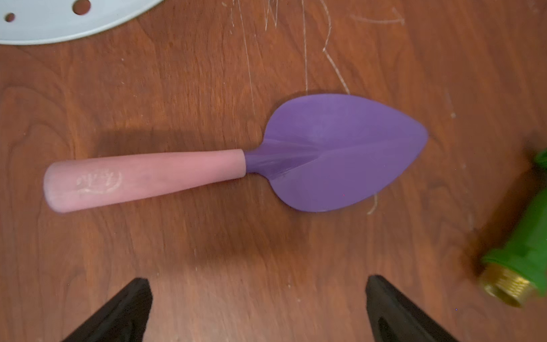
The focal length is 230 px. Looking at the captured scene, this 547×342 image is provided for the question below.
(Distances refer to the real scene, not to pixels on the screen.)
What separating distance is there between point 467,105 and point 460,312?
0.13 metres

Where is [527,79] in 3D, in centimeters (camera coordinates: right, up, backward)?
(18.9, 6.4, -17.9)

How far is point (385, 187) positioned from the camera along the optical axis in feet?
0.52

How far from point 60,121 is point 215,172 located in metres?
0.11

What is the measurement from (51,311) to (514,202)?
0.31 m

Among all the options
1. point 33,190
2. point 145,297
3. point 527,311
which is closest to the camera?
point 145,297

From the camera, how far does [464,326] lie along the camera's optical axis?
0.16 meters

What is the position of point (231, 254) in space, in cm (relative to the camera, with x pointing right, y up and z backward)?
(-2.7, -4.9, -14.4)

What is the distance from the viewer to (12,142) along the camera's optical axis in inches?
5.33

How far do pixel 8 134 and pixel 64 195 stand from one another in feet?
0.27

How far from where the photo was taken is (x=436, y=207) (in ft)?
0.53

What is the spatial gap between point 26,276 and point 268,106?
0.18m

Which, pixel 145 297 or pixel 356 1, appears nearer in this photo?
pixel 145 297

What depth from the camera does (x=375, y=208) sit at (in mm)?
157

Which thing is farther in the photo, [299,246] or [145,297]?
[299,246]

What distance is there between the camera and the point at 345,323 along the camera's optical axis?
0.15 meters

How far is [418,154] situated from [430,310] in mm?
95

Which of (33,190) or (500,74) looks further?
(500,74)

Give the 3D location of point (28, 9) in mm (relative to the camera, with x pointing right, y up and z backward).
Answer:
(-172, 105, -142)

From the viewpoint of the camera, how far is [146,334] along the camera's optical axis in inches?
5.30

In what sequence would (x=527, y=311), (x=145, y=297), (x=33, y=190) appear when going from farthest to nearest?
(x=527, y=311), (x=33, y=190), (x=145, y=297)

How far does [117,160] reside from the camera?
0.12m

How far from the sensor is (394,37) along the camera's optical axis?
172 millimetres
